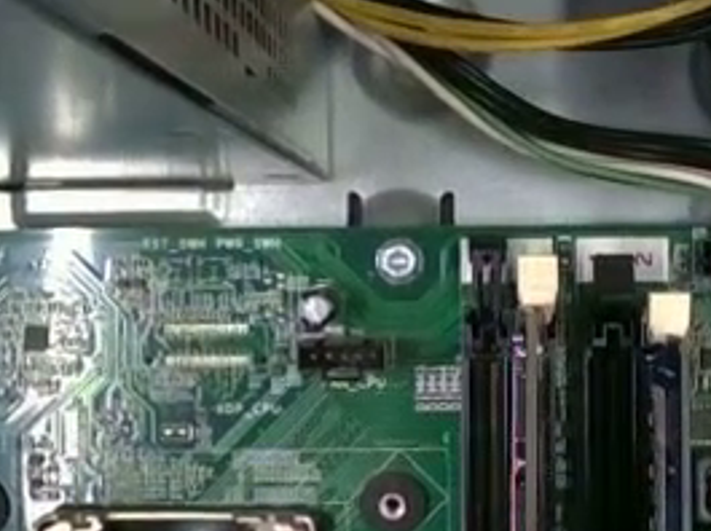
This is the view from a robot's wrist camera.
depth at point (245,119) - 12.7 cm
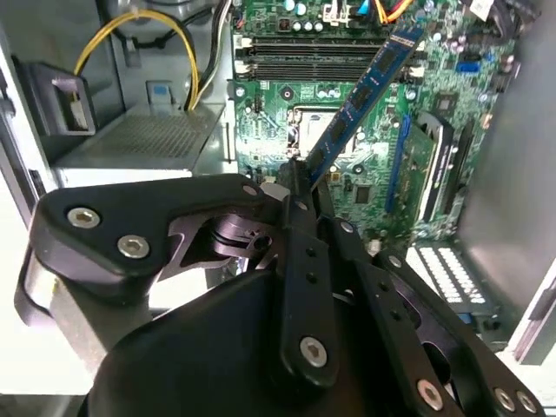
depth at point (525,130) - 28.3 cm
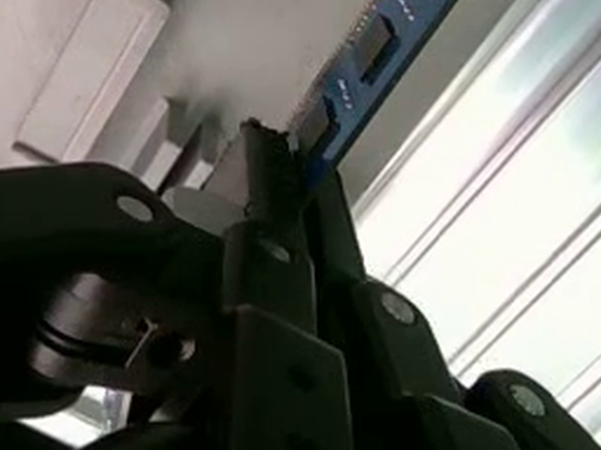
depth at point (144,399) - 11.0 cm
